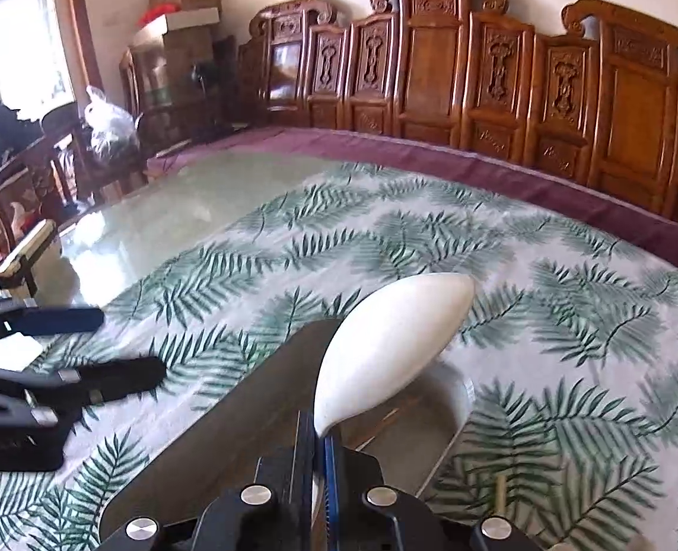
**Question:** distance from camera to the rectangular metal tray near <457, 403>? Round it. Write numbers in words.
**Answer:** Nineteen centimetres

**Question:** How much further from the camera does the point at <400, 26> appear to be than the white plastic spoon near <394, 343>? Round it. Write numbers in words.
**Answer:** One hundred one centimetres

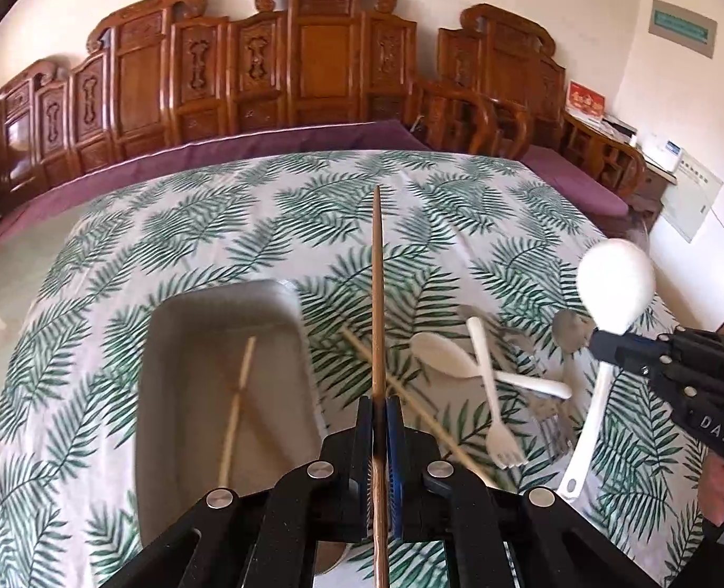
**Question:** distance from camera to the leaf-print cloth near <222, 220>? Round it. Write numbers in words.
**Answer:** Forty centimetres

**Question:** How much further from the camera does the point at <151, 224> appear to be than the grey box near <169, 346>? Round it. Write numbers in words.
**Answer:** Seventeen centimetres

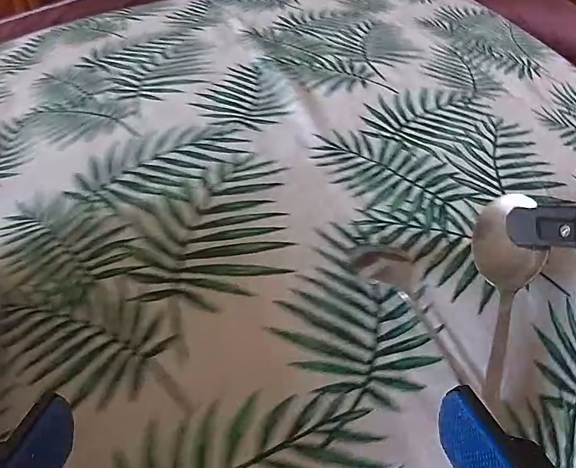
**Question:** distance from camera to the palm-leaf cloth near <183, 174>? Round it. Write numbers in words.
**Answer:** Twenty-nine centimetres

**Question:** How much further from the camera does the point at <62, 13> appear to be than the point at <67, 190>? Round it. Write numbers in words.
**Answer:** Fifty-nine centimetres

